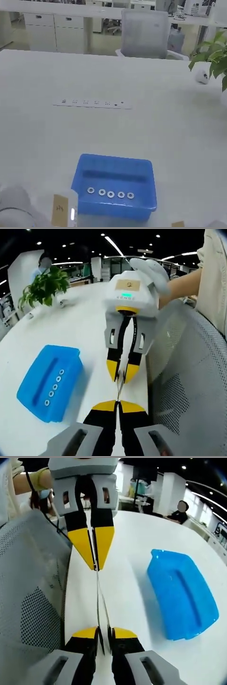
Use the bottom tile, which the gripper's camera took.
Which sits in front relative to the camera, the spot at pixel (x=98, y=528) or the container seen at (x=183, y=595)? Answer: The spot at pixel (x=98, y=528).
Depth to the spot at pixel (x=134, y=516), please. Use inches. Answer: 21.2 in.
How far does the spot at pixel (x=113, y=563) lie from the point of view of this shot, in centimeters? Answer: 22.0 cm.
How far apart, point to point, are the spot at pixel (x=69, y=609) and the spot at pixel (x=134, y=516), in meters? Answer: 0.598 m.
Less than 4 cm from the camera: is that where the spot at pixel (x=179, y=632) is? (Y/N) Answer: N.
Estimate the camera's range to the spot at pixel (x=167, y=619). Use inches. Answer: 5.1 in.
